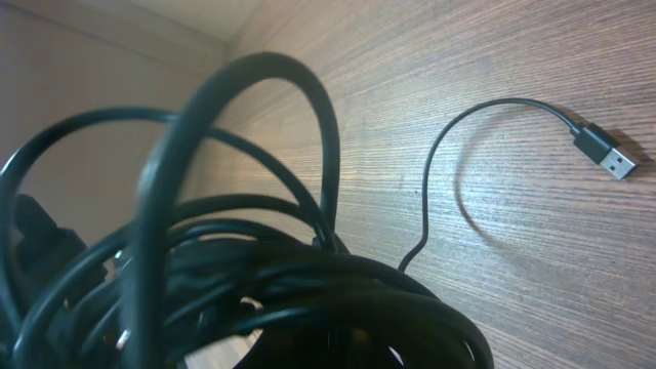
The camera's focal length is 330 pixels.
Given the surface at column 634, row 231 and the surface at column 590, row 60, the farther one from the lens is the surface at column 590, row 60.
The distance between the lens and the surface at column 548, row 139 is 194 millimetres.
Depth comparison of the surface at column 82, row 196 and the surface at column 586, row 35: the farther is the surface at column 82, row 196.
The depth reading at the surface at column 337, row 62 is 408 millimetres.
